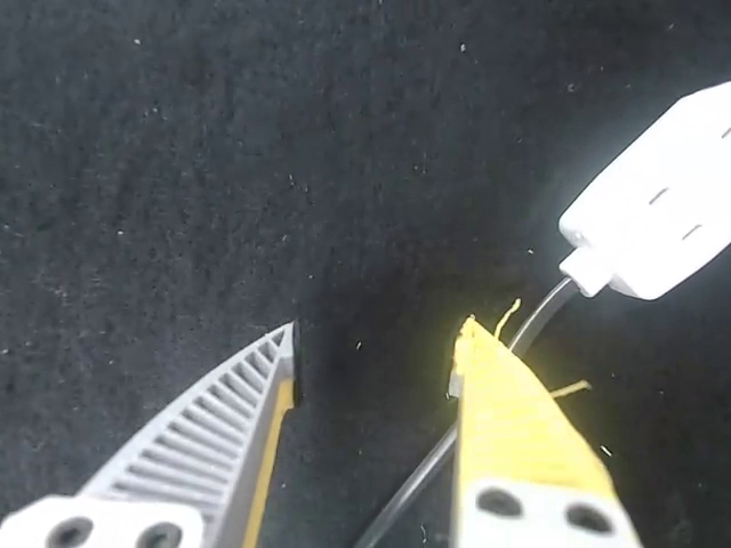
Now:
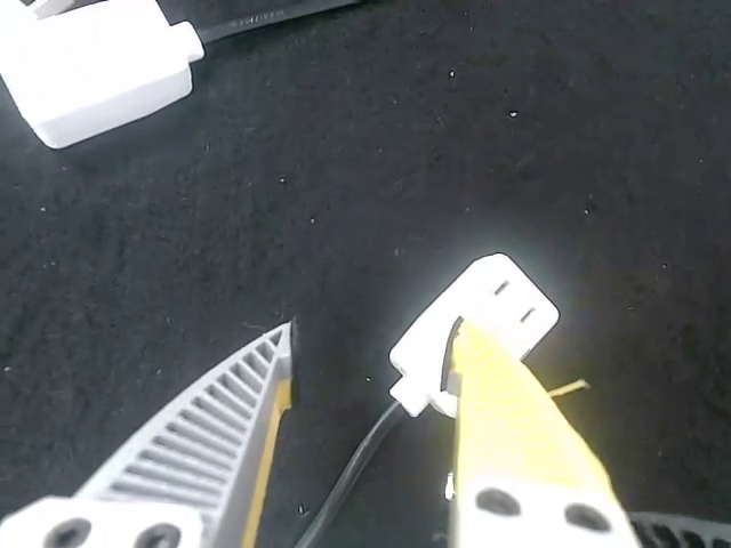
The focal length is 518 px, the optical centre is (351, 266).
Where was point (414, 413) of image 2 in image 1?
[589, 293]
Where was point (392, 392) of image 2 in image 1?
[562, 267]
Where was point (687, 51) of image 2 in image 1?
out of view
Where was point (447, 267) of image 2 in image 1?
[637, 106]
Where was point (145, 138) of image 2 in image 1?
out of view
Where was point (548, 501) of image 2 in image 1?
on the gripper
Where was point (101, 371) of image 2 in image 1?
[219, 238]
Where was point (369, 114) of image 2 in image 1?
out of view
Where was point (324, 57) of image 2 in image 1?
out of view
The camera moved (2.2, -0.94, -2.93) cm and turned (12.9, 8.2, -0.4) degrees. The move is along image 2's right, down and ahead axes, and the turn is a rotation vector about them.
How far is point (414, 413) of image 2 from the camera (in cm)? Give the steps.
In image 1: (589, 293)
Lens distortion: small
With the camera's turn undone = (589, 293) rotated by (-12.9, -8.2, 0.4) degrees = (510, 410)
Shift in x = 510 - 414 = 96 px
Pixels from centre = 510 - 351 = 159 px
Depth = (focal length · move right - pixels from centre · move ahead) / shift = (518 · 2.2 - 159 · (-2.93)) / 96 = (1139.6 - (-465.87)) / 96 = 1605.47 / 96 = 16.7 cm
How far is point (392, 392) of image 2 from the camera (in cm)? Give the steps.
In image 1: (562, 267)
Lens distortion: small
With the camera's turn undone = (562, 267) rotated by (-12.9, -8.2, 0.4) degrees = (483, 384)
Shift in x = 483 - 392 = 91 px
Pixels from centre = 483 - 351 = 132 px
Depth = (focal length · move right - pixels from centre · move ahead) / shift = (518 · 2.2 - 132 · (-2.93)) / 91 = (1139.6 - (-386.76)) / 91 = 1526.36 / 91 = 16.8 cm
